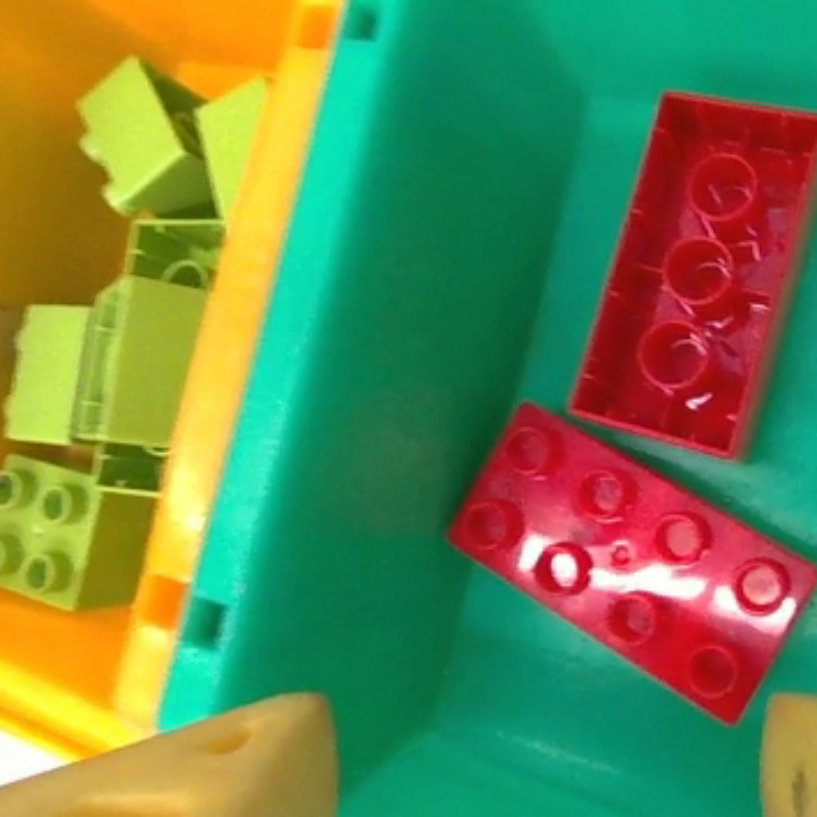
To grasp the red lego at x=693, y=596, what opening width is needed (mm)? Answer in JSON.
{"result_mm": 31}

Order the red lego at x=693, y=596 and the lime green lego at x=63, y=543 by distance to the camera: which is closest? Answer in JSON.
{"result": "red lego"}

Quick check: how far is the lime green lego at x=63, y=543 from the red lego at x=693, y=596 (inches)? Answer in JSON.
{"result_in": 5.8}

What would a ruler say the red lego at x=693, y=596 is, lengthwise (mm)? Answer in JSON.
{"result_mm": 63}

